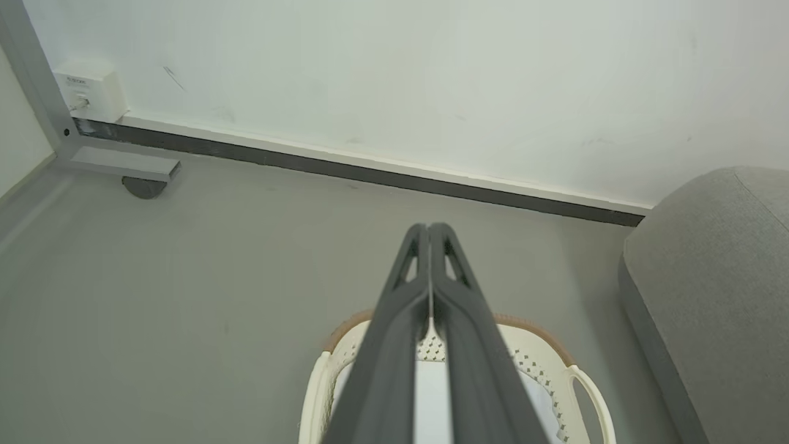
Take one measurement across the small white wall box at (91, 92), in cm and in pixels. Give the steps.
True span ≈ 10.8 cm
Edge pixels: (81, 61), (101, 121)
Span in pixels = sqrt((101 - 81)^2 + (121 - 61)^2) = 63 px
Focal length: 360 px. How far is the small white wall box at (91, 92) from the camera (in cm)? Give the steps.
Distance from the camera = focal length * true span / span in pixels = 360 * 10.8 / 63 = 61.7 cm
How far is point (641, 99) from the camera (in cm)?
67.7
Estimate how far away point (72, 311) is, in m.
0.475
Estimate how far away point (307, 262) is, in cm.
61.9
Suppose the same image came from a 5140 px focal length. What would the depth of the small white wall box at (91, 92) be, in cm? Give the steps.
Distance from the camera = focal length * true span / span in pixels = 5140 * 10.8 / 63 = 881.1 cm
